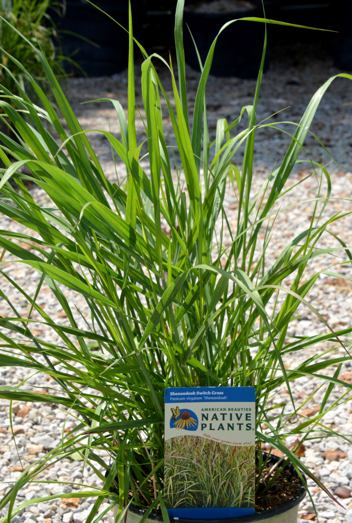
Q: Sanity check: how long is the plant identification tag really? Reply in plain English.
A: It's 148 millimetres long.
Q: I'd like to know the width of the plant identification tag. Reply in plain English.
A: About 101 millimetres.
Q: I'd like the distance from the camera to the plant identification tag. Reply in plain English.
A: I'd estimate 830 millimetres.
